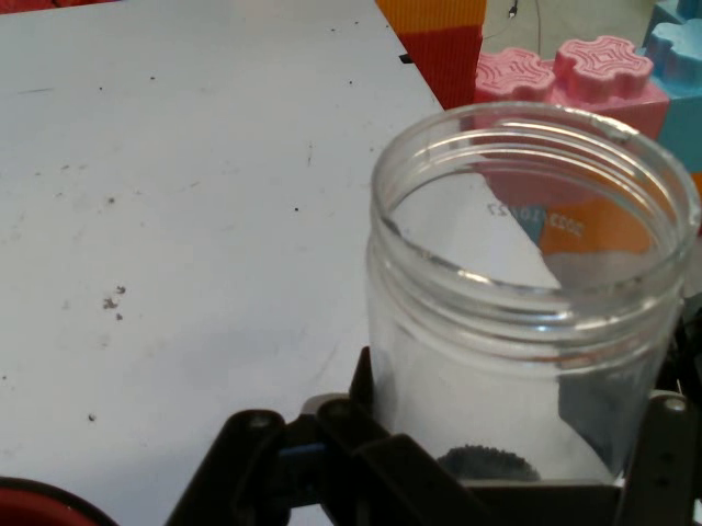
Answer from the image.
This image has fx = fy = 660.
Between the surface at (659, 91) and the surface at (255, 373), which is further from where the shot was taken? the surface at (659, 91)
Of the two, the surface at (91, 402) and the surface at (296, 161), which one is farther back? the surface at (296, 161)
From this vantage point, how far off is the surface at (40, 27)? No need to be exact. around 24 inches
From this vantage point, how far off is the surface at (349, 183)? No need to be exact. around 17 inches
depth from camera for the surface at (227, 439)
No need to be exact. around 5 inches
